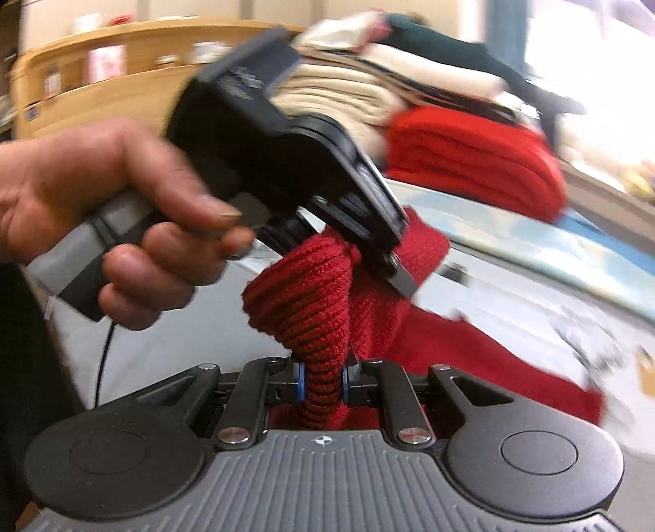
1. From the camera's point of view, is the folded red blanket at (x=470, y=156) or the surface at (x=363, y=90) farther away?
the surface at (x=363, y=90)
2. From the camera's point of view, is the wooden headboard at (x=102, y=82) or the surface at (x=306, y=473) farther away?
the wooden headboard at (x=102, y=82)
3. From the camera's point of view, is the surface at (x=521, y=469) or the surface at (x=309, y=361) farther away?
the surface at (x=309, y=361)
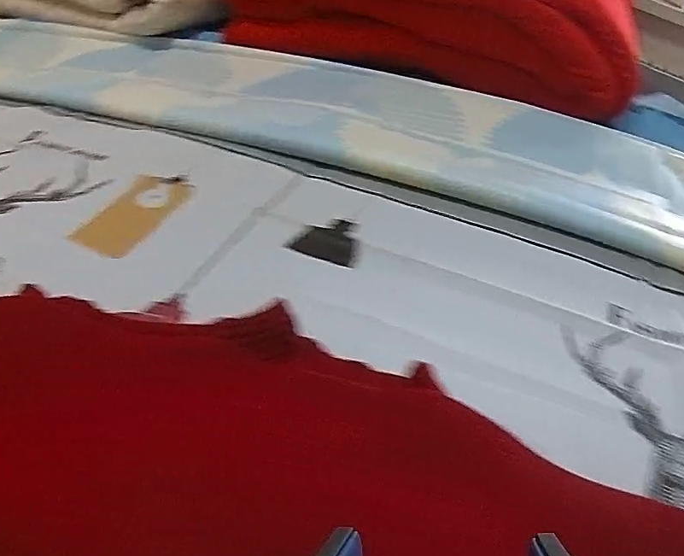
4. From the camera's point of view, is the surface at (x=426, y=326) or the sweater at (x=128, y=471) farther away?
the surface at (x=426, y=326)
5. From the camera's point of view, is the surface at (x=295, y=211) or the surface at (x=28, y=42) farther away?
the surface at (x=28, y=42)
6. From the camera's point of view, is the surface at (x=500, y=385) or the surface at (x=273, y=212) farther away?
the surface at (x=273, y=212)
